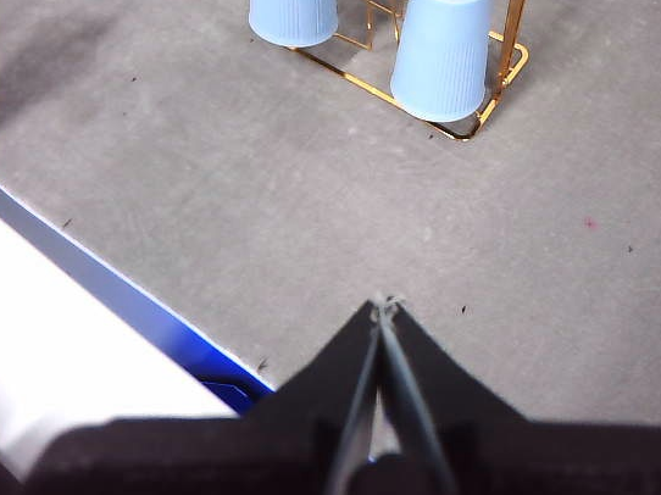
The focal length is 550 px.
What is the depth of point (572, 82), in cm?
52.7
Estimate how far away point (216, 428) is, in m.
0.056
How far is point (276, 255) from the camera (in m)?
0.461
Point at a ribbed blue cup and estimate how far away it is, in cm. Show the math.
Position in the image: (438, 81)
Opposite edges: (401, 34), (486, 41)
Span in pixels = √((486 - 401)² + (41 - 34)²) = 85 px
Actual span ≈ 6.5 cm
Distance = focal length × actual span / span in pixels = 550 × 6.5 / 85 = 42.1 cm
